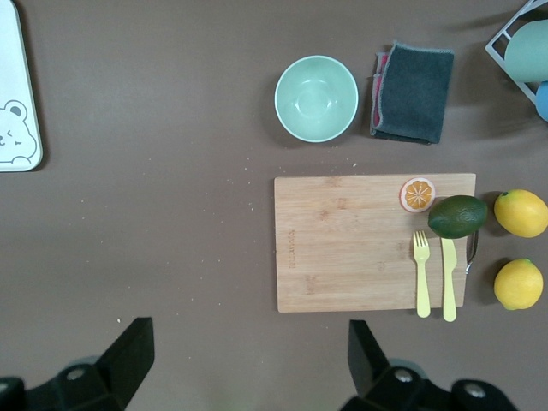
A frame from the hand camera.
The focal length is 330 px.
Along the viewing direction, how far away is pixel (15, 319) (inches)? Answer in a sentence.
Seen from the camera, pixel (15, 319) lies at a depth of 23.5 inches.
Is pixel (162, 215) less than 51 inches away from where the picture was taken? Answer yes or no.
yes
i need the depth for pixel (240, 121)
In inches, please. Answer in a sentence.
From the viewpoint of this photo, pixel (240, 121) is 20.9 inches away.
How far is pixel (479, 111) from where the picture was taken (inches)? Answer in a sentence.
The distance between the camera and pixel (479, 111) comes out to 20.8 inches.
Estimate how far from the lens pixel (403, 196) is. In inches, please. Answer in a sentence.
The distance between the camera and pixel (403, 196) comes out to 21.1 inches.
